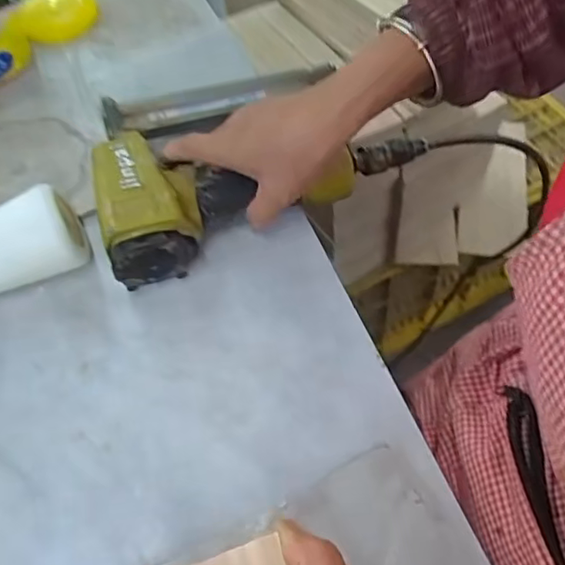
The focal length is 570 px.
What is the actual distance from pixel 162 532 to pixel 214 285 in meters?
0.170

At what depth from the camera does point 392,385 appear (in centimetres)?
37.2

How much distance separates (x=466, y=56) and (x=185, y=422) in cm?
28.8

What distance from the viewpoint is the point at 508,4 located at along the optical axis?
32.1cm

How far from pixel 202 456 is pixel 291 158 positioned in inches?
7.83

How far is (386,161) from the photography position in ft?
1.504

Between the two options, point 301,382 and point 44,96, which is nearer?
point 301,382

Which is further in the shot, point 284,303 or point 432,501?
point 284,303

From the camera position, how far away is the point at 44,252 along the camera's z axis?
409mm

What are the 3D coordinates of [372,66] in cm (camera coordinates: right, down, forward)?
(5.5, -13.3, 34.9)

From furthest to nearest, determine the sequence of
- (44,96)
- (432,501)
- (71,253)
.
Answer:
1. (44,96)
2. (71,253)
3. (432,501)

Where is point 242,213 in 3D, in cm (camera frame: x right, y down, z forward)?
(-3.1, -5.2, 43.1)

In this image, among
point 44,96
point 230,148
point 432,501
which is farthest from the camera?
point 44,96

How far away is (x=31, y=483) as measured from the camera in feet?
1.192

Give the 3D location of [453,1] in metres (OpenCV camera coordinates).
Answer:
(0.097, -0.160, 0.324)

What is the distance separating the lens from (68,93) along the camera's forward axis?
531mm

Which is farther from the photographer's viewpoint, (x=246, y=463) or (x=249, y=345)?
(x=249, y=345)

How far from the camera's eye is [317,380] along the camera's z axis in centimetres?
38.0

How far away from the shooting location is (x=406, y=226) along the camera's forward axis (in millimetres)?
802

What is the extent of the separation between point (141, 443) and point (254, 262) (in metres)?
0.151

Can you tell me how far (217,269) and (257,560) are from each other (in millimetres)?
235

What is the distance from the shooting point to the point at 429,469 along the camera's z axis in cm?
34.2

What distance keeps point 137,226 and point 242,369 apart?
0.120m
